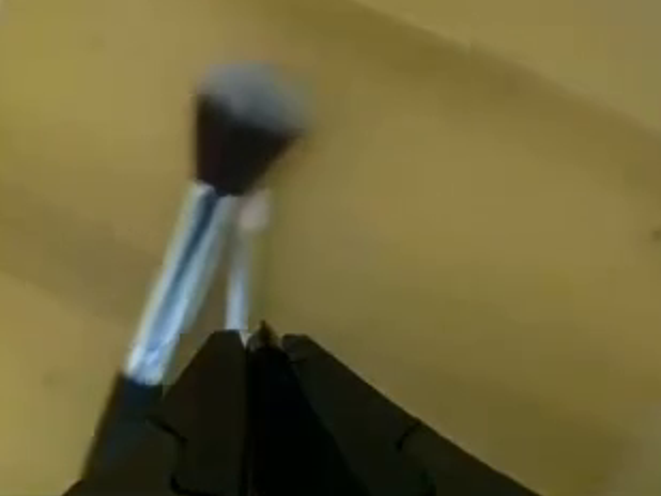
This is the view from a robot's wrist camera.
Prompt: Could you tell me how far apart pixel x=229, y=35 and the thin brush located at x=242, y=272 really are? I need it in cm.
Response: 5.2 cm

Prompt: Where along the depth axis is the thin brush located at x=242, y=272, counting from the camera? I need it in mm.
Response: 157 mm

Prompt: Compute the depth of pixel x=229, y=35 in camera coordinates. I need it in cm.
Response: 14.8 cm

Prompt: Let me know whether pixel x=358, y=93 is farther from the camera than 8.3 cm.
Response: Yes

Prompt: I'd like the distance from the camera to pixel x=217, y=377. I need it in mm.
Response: 86 mm

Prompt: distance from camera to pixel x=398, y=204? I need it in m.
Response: 0.154 m

